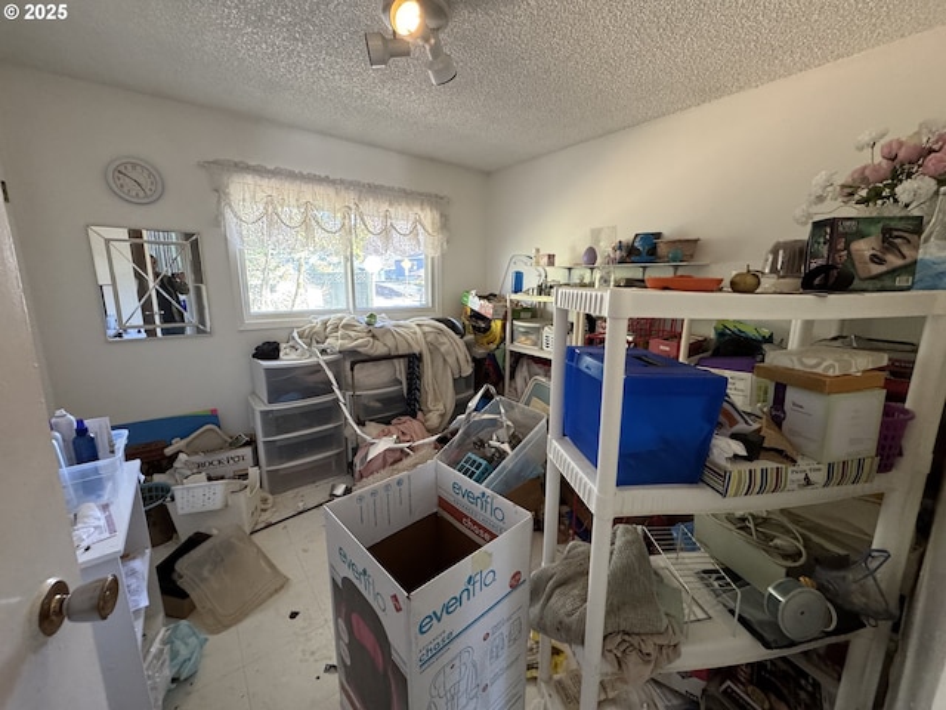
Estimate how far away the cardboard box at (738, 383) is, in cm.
130.8
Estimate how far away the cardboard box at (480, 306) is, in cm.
304.3
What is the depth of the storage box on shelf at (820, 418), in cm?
67.3
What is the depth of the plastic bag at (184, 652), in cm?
132.1
